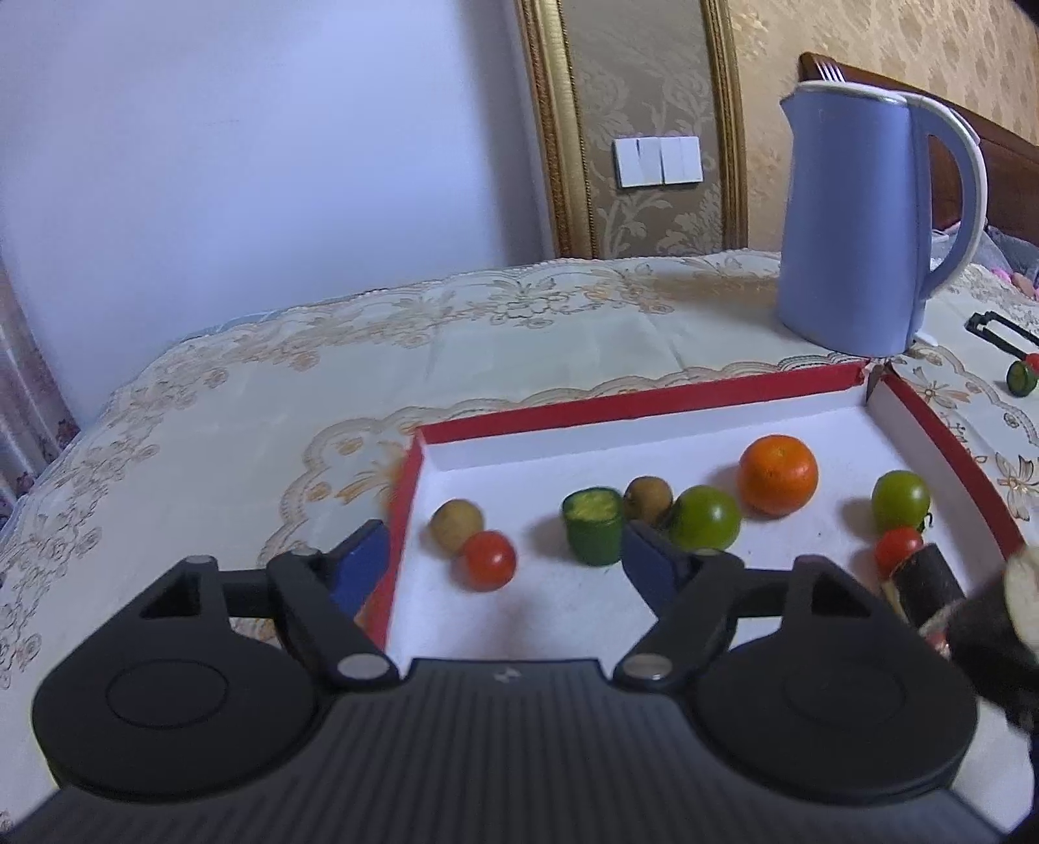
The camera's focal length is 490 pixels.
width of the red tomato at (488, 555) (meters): 0.024
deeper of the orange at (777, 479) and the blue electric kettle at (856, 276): blue electric kettle
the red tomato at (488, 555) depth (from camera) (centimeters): 21.3
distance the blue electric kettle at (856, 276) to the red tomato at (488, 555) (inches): 13.9
